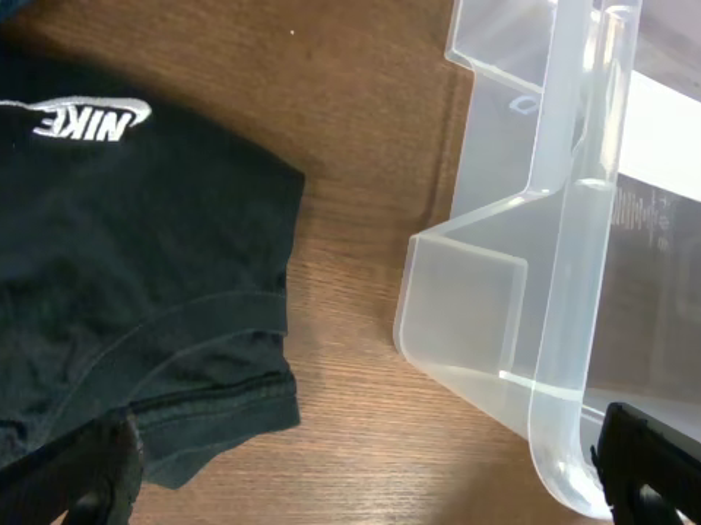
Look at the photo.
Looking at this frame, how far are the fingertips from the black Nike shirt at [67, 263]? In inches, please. 5.2 inches
